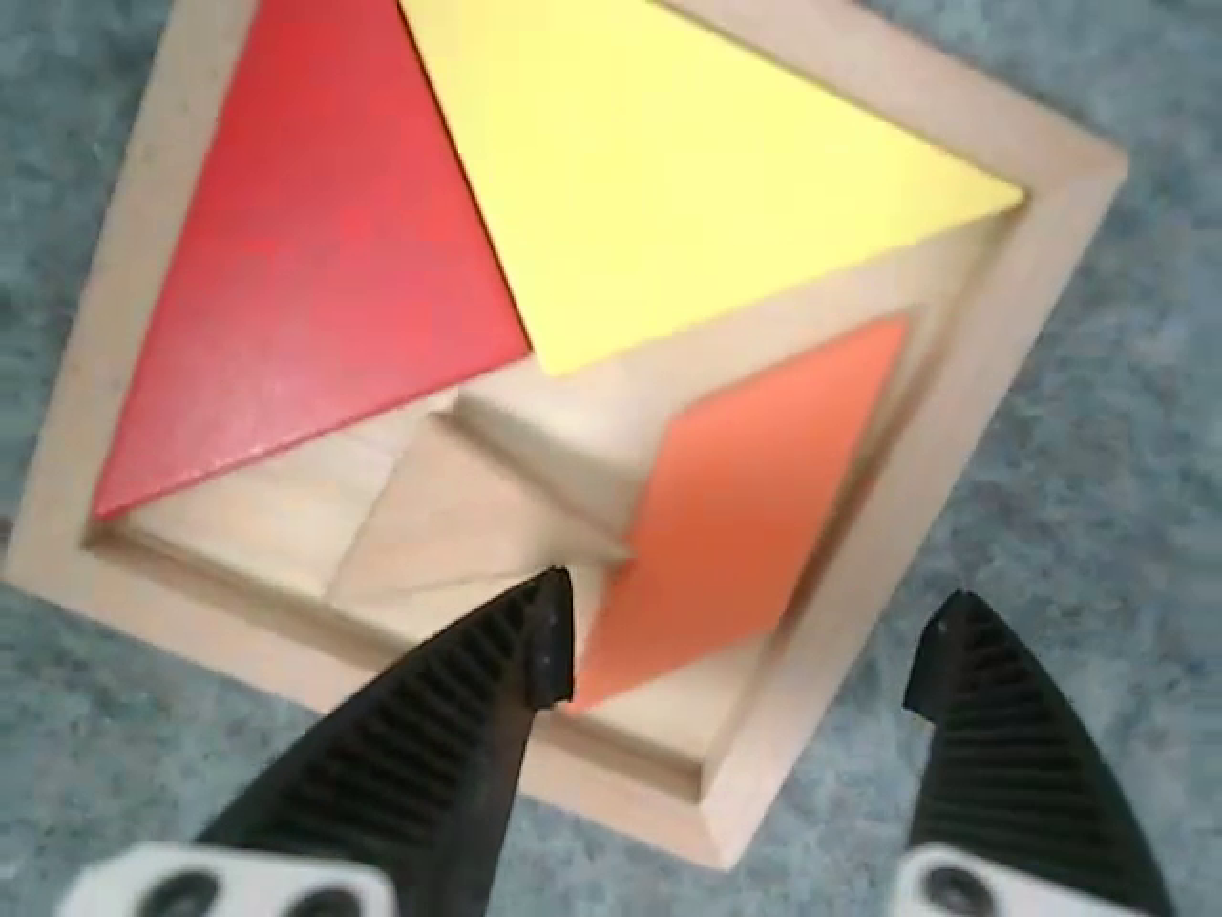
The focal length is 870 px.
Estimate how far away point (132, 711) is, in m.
0.15
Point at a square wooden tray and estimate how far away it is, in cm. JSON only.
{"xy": [1068, 211], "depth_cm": 12.0}
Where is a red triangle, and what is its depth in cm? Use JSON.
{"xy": [327, 285], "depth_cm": 12.4}
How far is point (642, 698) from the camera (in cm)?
14.3
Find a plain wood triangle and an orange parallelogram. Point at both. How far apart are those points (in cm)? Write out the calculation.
Plain wood triangle: at (459, 524), depth ≈ 13.2 cm
Orange parallelogram: at (755, 478), depth ≈ 13.3 cm
Difference across the image ≈ 4.6 cm
Depth difference = 13.3 − 13.2 = 0.1 cm
Straight-line distance = √(difference across the image² + depth difference²) = √(4.6² + 0.1²) = 4.6 cm
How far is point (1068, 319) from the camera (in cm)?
13.1
